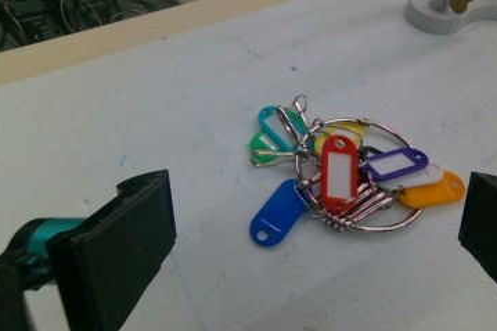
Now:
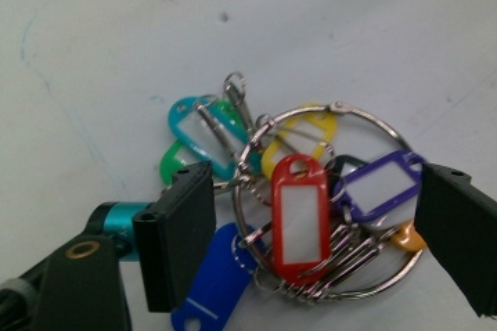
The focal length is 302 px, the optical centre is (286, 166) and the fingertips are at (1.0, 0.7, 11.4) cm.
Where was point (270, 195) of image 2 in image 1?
[320, 160]
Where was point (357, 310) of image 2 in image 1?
[375, 243]
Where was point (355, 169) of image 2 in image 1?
[374, 154]
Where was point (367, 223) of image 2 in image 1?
[382, 183]
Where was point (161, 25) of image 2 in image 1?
[254, 70]
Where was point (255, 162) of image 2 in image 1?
[310, 146]
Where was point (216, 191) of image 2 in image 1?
[285, 159]
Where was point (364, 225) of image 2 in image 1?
[380, 184]
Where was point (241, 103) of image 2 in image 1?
[303, 113]
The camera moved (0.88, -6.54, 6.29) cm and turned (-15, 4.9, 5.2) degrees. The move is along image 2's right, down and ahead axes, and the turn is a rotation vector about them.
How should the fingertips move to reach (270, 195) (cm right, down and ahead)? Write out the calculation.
Same point in image 1: (320, 160)
Lens distortion: small
Corrected for the turn = (320, 160) rotated by (15, -4.9, -5.2) degrees = (290, 77)
Parallax in y = 77 - 195 = -118 px
Pixels from centre = 77 - 166 = -89 px
Depth = (focal length × move down - pixels from centre × move ahead) / parallax = (302 × (-6.54) - (-89) × 6.29) / (-118) = (-1975.08 - (-559.81)) / (-118) = -1415.27 / (-118) = 12.0 cm
Right of the camera = (x - centre x) × depth / focal length = (270 - 286) × 12.0 / 302 = -0.6 cm
Down from the camera = (y - centre y) × depth / focal length = (195 - 166) × 12.0 / 302 = 1.2 cm
Offset = (right, down, depth) - fingertips = (-0.6, 1.2, 12.0) - (1.0, 0.7, 11.4) = (-1.6, 0.5, 0.6) cm
Between the fingers? yes
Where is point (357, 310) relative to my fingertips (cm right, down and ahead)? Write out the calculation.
Same point in image 1: (375, 243)
Lens distortion: small
Corrected for the turn = (375, 243) rotated by (15, -4.9, -5.2) degrees = (348, 155)
Parallax in y = 155 - 310 = -155 px
Pixels from centre = 155 - 166 = -11 px
Depth = (focal length × move down - pixels from centre × move ahead) / parallax = (302 × (-6.54) - (-11) × 6.29) / (-155) = (-1975.08 - (-69.19)) / (-155) = -1905.89 / (-155) = 12.3 cm
Right of the camera = (x - centre x) × depth / focal length = (357 - 286) × 12.3 / 302 = 2.9 cm
Down from the camera = (y - centre y) × depth / focal length = (310 - 166) × 12.3 / 302 = 5.9 cm
Offset = (right, down, depth) - fingertips = (2.9, 5.9, 12.3) - (1.0, 0.7, 11.4) = (1.9, 5.2, 0.9) cm
Between the fingers? no
